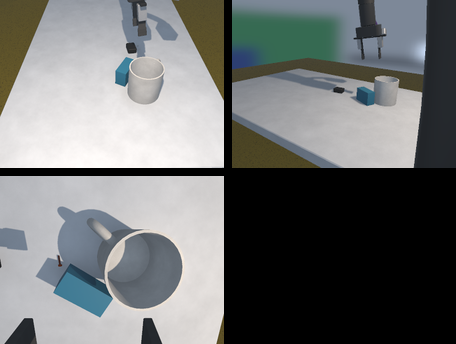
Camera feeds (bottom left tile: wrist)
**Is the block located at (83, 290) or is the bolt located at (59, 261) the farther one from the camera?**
the bolt

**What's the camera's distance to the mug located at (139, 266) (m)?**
0.257 meters

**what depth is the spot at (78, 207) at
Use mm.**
226 millimeters

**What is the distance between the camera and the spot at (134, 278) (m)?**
0.259 meters

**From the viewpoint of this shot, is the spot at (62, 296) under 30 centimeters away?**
yes

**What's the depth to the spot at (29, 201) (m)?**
0.214 meters

